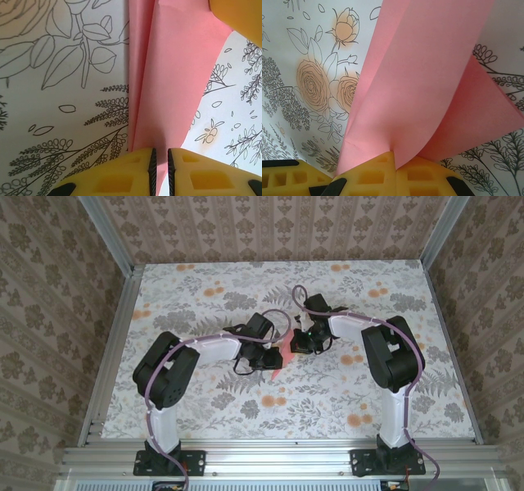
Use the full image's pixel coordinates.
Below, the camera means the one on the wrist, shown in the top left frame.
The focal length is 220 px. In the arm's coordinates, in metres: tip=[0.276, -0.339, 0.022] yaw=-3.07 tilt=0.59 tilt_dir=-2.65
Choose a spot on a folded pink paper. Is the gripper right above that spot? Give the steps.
Folded pink paper: pixel (167, 53)
Spot straight below the gripper: (157, 152)
Error right in the picture ≈ 0.004 m
Error up in the picture ≈ 0.044 m
Picture right, in the arm's axes = (cos(yaw), sin(yaw)) = (cos(-3.07), sin(-3.07)) = (-0.997, -0.072)
Picture up, in the arm's axes = (-sin(yaw), cos(yaw)) = (0.072, -0.997)
Move = error right × picture right + error up × picture up = 0.004 × (-0.997, -0.072) + 0.044 × (0.072, -0.997) = (-0.001, -0.044) m
New position = tip + move = (0.276, -0.339) + (-0.001, -0.044) = (0.275, -0.383) m
Distance to move = √((-0.001)² + (-0.044)²) = 0.044 m
Lined up (within 0.02 m)? 0.044 ≥ 0.02, so no
